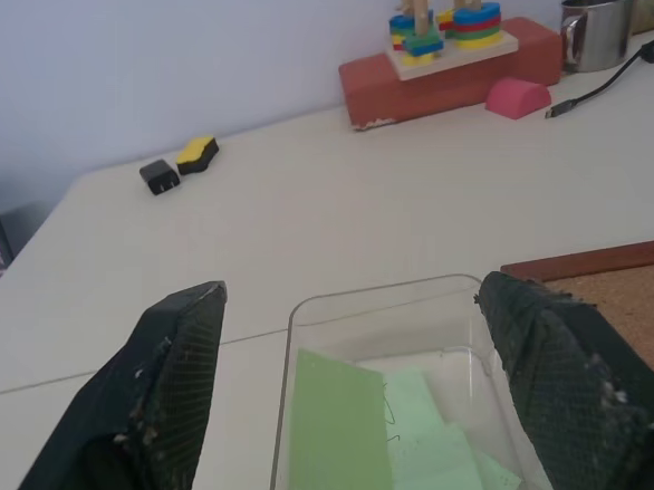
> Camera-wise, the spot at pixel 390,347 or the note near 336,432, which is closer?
the note near 336,432
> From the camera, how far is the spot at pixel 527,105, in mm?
519 mm
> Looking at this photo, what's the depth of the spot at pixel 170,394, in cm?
6.6 cm
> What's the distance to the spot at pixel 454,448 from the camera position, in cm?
21.6 cm
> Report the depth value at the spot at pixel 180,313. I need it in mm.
76 mm
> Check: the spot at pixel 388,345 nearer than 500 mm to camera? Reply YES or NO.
YES
